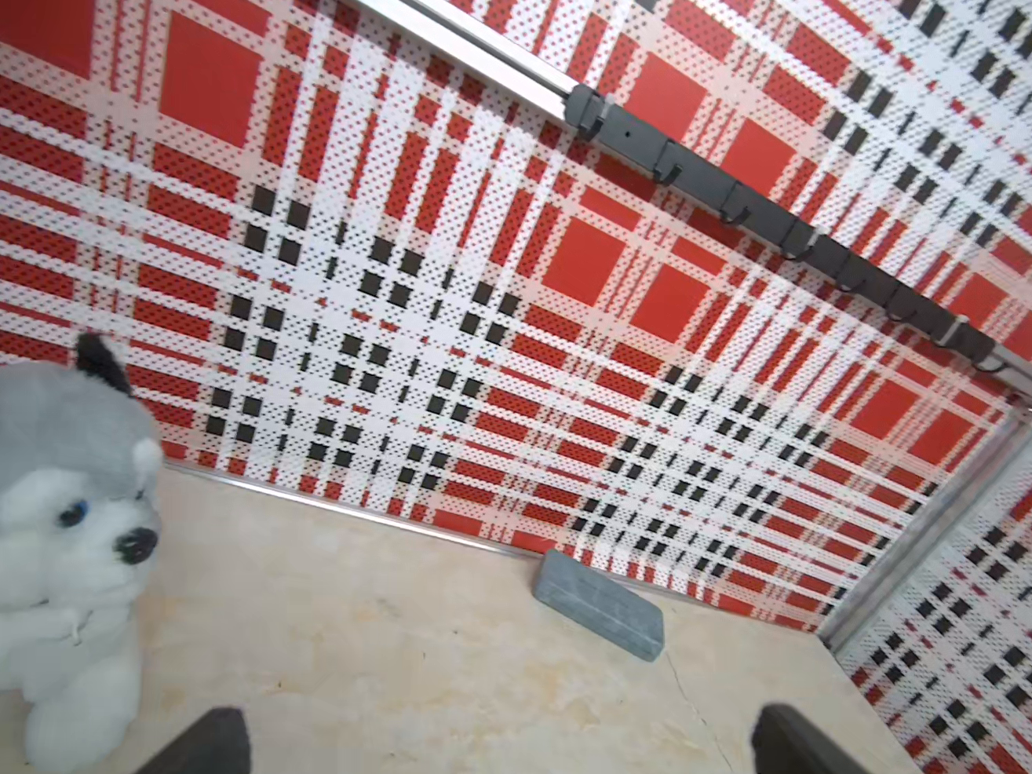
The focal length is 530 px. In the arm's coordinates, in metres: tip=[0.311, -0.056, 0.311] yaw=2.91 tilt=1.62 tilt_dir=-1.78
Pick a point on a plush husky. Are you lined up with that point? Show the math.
Plush husky: pixel (9, 464)
Going straight down, the gripper lands: below the picture
Gap right in the picture ≈ -0.183 m
Gap up in the picture ≈ 0.136 m
Picture right, in the arm's axes = (cos(yaw), sin(yaw)) = (cos(2.91), sin(2.91)) = (-0.973, 0.230)
Picture up, in the arm's axes = (-sin(yaw), cos(yaw)) = (-0.230, -0.973)
Move = gap right · picture right + gap up · picture up = -0.183 · (-0.973, 0.230) + 0.136 · (-0.230, -0.973) = (0.147, -0.174) m
Goal = tip + move = (0.311, -0.056) + (0.147, -0.174) = (0.458, -0.230) m
Distance to move = √(0.147² + (-0.174)²) = 0.228 m
Lined up (within 0.02 m)? 0.228 ≥ 0.02, so no
